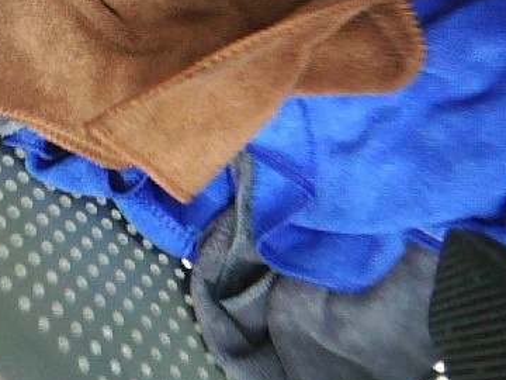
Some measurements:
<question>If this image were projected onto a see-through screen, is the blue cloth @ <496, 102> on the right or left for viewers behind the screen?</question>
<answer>left</answer>
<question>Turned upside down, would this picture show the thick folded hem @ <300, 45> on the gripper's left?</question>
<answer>yes</answer>
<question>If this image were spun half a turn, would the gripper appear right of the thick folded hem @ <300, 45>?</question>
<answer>yes</answer>
